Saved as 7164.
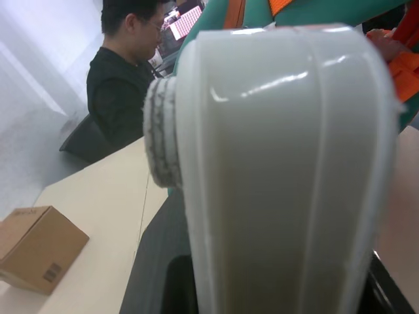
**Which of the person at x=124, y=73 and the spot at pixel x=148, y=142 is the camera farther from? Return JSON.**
{"value": "person at x=124, y=73"}

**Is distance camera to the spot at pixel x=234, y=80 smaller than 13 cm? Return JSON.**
{"value": true}

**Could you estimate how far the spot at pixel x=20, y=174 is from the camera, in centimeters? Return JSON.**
{"value_cm": 77.0}

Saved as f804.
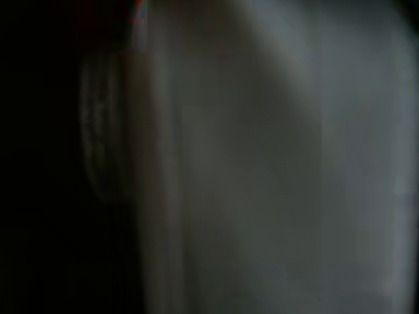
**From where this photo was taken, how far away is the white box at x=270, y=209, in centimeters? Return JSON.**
{"value_cm": 6.2}

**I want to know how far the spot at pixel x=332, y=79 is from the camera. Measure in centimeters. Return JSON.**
{"value_cm": 5.1}

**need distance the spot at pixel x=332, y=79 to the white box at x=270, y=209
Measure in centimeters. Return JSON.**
{"value_cm": 2.1}

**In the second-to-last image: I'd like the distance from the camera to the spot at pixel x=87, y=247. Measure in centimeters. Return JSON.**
{"value_cm": 47.7}

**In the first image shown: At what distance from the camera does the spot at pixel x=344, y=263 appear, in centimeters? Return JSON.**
{"value_cm": 6.3}

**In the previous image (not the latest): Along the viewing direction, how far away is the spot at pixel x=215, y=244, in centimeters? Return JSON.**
{"value_cm": 6.1}

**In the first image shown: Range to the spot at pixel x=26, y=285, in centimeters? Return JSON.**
{"value_cm": 42.8}

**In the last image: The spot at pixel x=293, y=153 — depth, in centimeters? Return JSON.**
{"value_cm": 5.4}

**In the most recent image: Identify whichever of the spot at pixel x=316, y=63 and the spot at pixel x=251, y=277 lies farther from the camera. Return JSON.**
{"value": "spot at pixel x=251, y=277"}

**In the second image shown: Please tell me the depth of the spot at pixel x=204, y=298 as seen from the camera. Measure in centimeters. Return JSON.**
{"value_cm": 5.8}

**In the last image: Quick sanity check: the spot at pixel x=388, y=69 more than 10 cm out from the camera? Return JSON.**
{"value": false}

